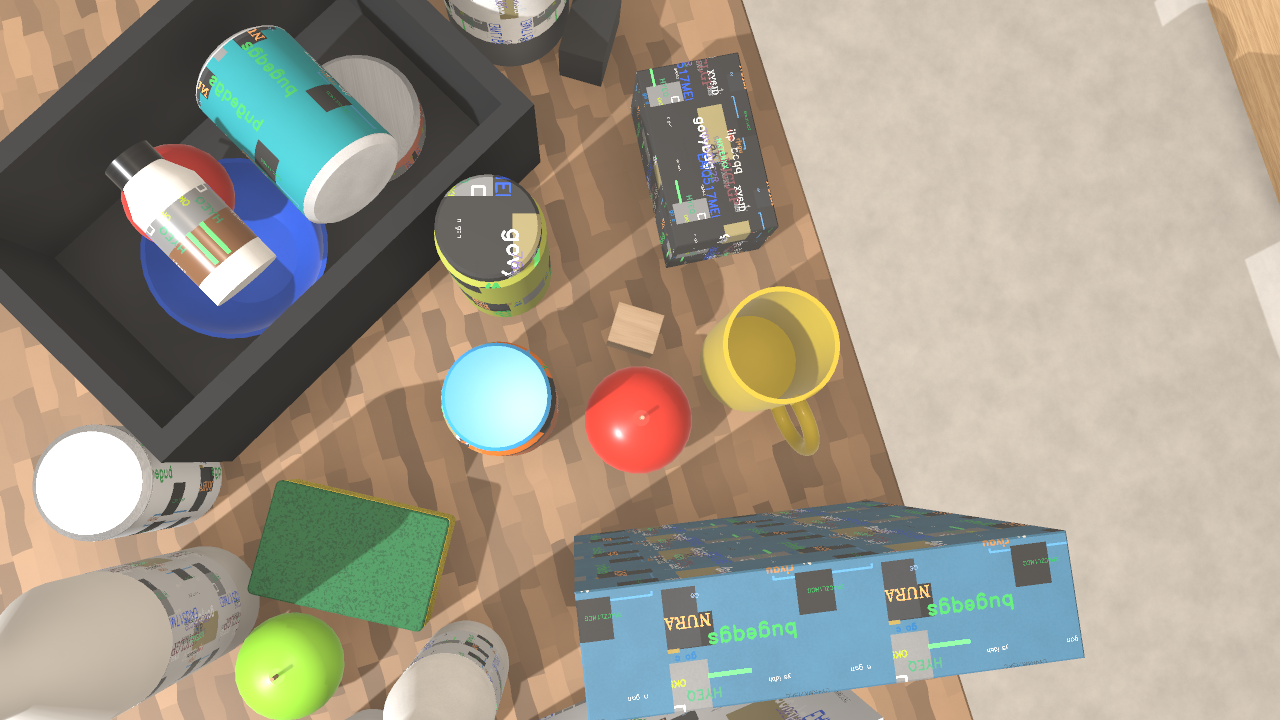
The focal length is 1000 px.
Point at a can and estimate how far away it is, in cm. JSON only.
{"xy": [117, 486], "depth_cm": 56.7}
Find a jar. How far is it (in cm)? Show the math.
Location: (494, 244)
Endpoints: (451, 275), (542, 214)
Apparent size = √((542 - 451)² + (275 - 214)²) = 110 px
True size ≈ 6.3 cm
Depth = focal length · true size / apparent size = 1000 · 6.3 / 110 = 57.3 cm
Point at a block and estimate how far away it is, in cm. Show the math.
Location: (588, 39)
Endpoints: (564, 30), (612, 43)
Apparent size = √((612 - 564)² + (43 - 30)²) = 50 px
True size ≈ 3.4 cm
Depth = focal length · true size / apparent size = 1000 · 3.4 / 50 = 68.0 cm
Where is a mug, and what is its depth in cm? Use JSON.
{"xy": [773, 359], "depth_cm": 71.8}
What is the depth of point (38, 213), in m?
0.639
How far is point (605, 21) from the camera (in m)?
0.690
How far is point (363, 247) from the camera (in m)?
0.591
